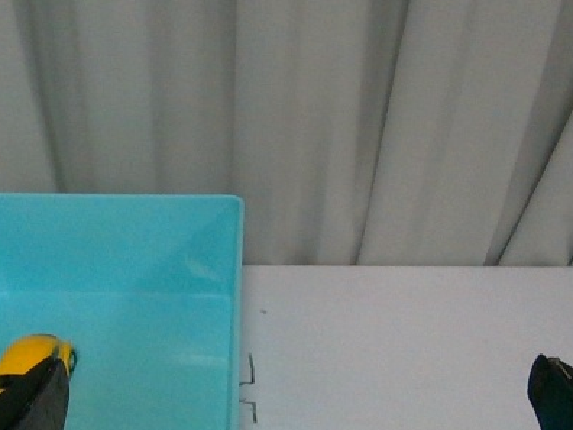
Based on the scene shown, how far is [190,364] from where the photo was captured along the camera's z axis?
1.471 feet

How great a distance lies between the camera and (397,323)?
0.521 m

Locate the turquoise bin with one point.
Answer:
(226, 319)

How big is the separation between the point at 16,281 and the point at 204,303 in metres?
0.175

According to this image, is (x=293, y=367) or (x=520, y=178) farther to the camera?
(x=520, y=178)

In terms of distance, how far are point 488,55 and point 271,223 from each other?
0.235 meters

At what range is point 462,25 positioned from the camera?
459 millimetres

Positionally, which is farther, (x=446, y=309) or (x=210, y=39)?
(x=446, y=309)

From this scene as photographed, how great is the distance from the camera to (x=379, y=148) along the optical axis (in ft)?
1.728

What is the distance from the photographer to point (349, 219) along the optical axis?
56.0 cm

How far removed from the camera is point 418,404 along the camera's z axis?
1.431 feet

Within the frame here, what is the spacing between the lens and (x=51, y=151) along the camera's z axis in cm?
49.7

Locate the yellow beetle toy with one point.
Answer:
(26, 356)

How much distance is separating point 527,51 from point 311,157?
0.622 feet

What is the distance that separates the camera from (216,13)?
1.490ft

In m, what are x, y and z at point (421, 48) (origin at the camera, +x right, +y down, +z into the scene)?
(0.105, -0.130, 0.466)

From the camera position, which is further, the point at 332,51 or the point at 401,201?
the point at 401,201

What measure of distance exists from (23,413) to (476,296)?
0.536 meters

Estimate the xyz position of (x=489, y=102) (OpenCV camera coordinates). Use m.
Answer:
(0.168, -0.093, 0.498)
